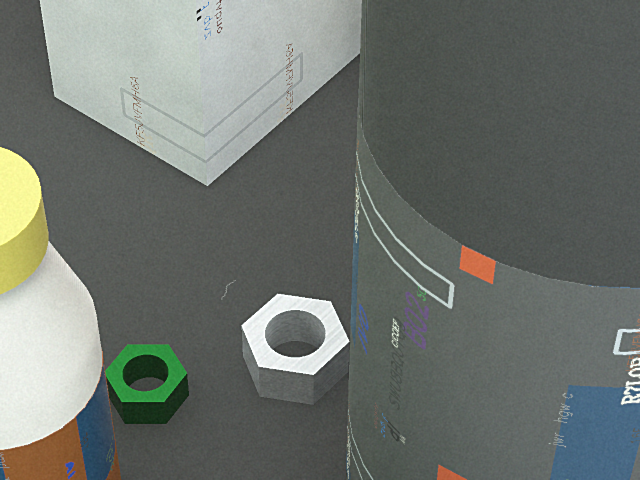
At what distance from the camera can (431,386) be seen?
1.010ft

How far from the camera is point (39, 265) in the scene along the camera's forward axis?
12.80 inches

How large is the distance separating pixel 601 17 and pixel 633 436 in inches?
3.95

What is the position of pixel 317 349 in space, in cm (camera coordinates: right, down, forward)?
(-0.1, 3.0, 45.7)

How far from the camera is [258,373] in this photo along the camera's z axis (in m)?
0.438

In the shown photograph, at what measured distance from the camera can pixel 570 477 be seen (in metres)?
0.310

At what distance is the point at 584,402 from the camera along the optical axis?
0.959 feet

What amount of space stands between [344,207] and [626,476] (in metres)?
0.197

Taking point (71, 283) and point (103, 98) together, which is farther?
point (103, 98)

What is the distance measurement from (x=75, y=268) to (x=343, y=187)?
85mm

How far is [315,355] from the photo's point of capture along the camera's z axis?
1.436 ft

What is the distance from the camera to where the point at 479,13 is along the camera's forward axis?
0.783 ft

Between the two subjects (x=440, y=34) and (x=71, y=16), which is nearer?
(x=440, y=34)

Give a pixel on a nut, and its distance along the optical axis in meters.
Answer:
(289,327), 0.454 meters

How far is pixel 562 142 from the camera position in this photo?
0.812 ft

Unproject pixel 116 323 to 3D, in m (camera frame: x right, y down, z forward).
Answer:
(-0.057, 0.023, 0.462)

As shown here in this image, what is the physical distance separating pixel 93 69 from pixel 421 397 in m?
0.221

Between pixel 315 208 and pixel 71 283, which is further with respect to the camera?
pixel 315 208
